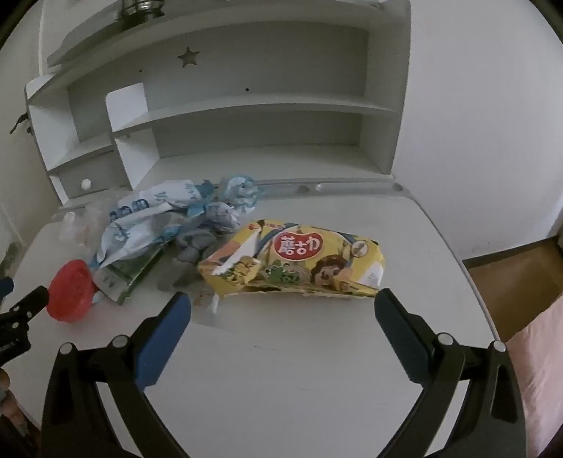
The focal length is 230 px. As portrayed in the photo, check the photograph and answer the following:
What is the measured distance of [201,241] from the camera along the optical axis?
222 mm

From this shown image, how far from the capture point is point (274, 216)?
11.63 inches

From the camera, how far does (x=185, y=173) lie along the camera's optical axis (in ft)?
1.312

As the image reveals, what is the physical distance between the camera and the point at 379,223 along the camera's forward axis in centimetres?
28.3

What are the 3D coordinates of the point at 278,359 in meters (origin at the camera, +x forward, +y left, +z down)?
(0.162, 0.003, 0.106)

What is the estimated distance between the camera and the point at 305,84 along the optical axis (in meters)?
0.388

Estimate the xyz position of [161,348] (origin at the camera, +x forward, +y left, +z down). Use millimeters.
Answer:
(71, 48, 47)

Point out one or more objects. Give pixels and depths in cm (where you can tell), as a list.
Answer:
- torn yellow snack box (297, 262): 19.9 cm
- red lid (71, 290)
- wooden floor (520, 281)

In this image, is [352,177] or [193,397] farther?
[352,177]

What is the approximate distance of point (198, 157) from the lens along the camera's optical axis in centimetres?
44.7

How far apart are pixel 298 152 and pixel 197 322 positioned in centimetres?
36.9

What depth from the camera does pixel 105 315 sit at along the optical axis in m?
0.179

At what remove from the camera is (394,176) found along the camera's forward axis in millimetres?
371

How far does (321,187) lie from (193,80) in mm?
345

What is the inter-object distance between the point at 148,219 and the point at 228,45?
379 millimetres

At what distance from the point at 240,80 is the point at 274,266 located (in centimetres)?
38.4

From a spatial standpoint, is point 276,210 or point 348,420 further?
point 276,210

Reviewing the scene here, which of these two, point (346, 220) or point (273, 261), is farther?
point (346, 220)
